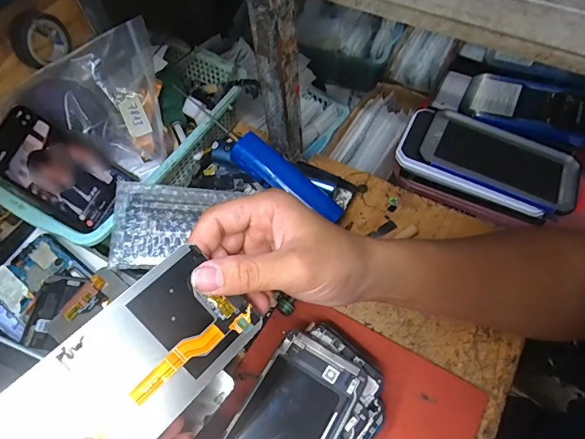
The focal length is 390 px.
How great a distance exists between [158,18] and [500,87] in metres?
0.575

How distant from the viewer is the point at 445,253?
0.967ft

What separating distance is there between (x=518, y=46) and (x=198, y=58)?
0.353m

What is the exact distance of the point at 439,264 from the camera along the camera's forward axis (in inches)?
11.45

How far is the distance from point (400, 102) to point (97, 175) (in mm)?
466

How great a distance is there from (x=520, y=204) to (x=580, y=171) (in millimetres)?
99

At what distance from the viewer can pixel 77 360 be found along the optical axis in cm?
22.5

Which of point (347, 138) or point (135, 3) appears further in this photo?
point (135, 3)

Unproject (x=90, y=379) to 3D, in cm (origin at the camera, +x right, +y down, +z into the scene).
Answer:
(-11.7, 9.3, 22.6)

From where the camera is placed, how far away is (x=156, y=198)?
1.257 ft

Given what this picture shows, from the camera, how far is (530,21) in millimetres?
257

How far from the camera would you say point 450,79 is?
1.788 feet

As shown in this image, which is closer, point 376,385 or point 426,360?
point 376,385

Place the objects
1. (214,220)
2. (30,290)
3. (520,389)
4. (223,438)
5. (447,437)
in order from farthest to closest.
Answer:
(520,389)
(30,290)
(447,437)
(223,438)
(214,220)

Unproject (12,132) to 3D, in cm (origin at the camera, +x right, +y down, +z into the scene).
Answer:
(-27.2, -8.4, 38.6)

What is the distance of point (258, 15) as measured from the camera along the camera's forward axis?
0.328m

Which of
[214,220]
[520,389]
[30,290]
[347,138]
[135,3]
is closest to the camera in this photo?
[214,220]

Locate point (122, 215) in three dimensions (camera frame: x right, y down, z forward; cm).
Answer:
(-15.8, -0.3, 36.6)

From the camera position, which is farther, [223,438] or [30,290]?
[30,290]

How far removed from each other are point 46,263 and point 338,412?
295 millimetres

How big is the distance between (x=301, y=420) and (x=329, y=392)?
29 millimetres

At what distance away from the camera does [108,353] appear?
9.30 inches

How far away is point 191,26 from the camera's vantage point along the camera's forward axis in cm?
72.4
